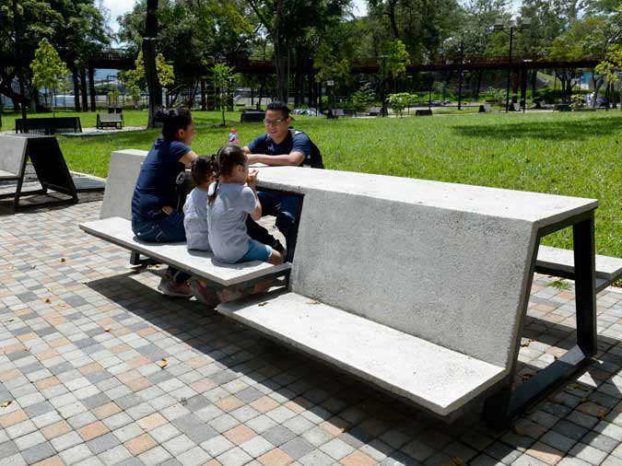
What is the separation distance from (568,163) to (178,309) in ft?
24.0

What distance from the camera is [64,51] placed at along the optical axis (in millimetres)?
51282

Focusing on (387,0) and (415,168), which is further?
(387,0)

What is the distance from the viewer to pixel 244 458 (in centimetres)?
287

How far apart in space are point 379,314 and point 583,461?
3.90ft

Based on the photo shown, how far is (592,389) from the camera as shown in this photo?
358cm

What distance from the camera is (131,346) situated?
162 inches

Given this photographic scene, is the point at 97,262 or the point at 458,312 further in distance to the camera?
the point at 97,262

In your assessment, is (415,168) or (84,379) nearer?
(84,379)

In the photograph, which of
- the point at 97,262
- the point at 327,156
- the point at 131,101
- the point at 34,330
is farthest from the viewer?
the point at 131,101

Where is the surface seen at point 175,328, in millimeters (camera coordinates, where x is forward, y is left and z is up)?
(4445, 988, -695)

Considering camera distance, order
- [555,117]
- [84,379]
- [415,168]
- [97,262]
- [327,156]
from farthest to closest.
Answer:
[555,117], [327,156], [415,168], [97,262], [84,379]

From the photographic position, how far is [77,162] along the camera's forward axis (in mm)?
13695

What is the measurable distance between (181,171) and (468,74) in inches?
3158

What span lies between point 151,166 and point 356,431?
2.84 meters

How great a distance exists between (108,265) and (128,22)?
198 ft

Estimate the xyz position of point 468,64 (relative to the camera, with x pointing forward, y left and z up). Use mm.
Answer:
(55899, -13999, 14993)

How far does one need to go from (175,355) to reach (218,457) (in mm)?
1226

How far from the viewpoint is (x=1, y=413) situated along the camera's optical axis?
3261 millimetres

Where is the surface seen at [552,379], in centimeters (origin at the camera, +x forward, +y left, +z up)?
(346, -132, -81)

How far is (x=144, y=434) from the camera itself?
10.1 feet

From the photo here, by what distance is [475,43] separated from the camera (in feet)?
248

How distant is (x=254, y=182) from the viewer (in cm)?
445
